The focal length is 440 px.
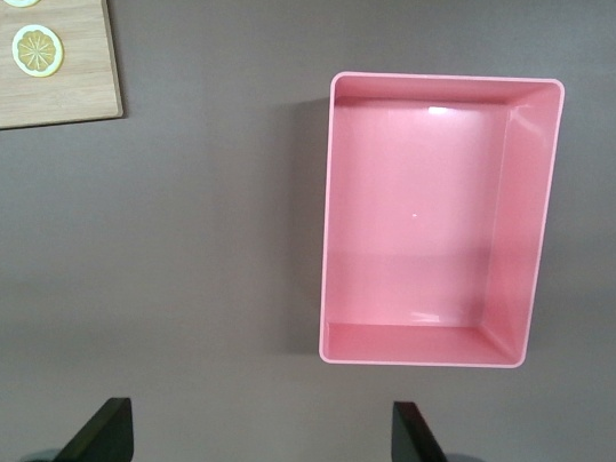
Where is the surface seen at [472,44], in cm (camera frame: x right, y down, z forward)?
(20.0, -22.7, 55.0)

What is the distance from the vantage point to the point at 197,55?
54.5 centimetres

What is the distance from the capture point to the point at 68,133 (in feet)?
1.826

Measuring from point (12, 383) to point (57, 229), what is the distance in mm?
243

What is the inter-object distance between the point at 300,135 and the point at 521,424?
52.1 cm

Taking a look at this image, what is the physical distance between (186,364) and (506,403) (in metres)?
0.462

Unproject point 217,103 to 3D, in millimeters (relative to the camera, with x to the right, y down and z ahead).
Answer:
(-113, -159, 556)

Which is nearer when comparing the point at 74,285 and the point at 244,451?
the point at 74,285

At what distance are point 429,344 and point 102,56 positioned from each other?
1.754 ft

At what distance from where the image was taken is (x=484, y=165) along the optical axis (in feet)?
1.887

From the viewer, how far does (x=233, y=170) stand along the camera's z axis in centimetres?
57.0

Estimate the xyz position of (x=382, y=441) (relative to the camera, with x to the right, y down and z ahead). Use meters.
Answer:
(0.109, 0.311, 0.640)

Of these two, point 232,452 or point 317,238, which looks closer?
point 317,238

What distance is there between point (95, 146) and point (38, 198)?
105 mm

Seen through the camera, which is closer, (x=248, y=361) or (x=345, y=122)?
(x=345, y=122)

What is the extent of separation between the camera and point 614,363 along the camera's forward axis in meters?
0.624

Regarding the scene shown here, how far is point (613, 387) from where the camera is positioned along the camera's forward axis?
630mm

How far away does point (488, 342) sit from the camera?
571 millimetres

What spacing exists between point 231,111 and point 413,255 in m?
0.301

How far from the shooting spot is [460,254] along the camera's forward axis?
1.949ft

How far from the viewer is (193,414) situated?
62.6 cm
